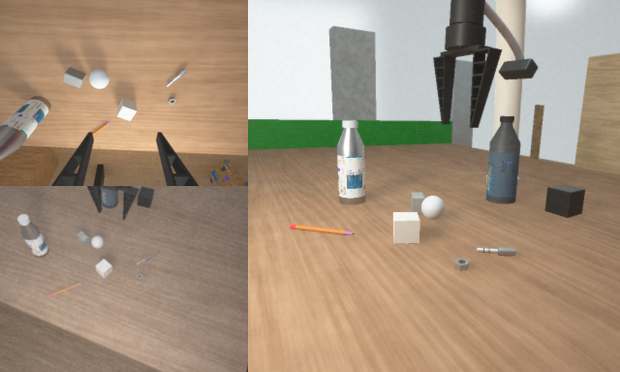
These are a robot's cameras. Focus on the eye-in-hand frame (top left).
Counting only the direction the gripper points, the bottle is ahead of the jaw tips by 87 millimeters.
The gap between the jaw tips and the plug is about 197 millimeters.
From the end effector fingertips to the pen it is 259 millimeters.
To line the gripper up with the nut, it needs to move 124 millimeters to the right.
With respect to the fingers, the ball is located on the left.
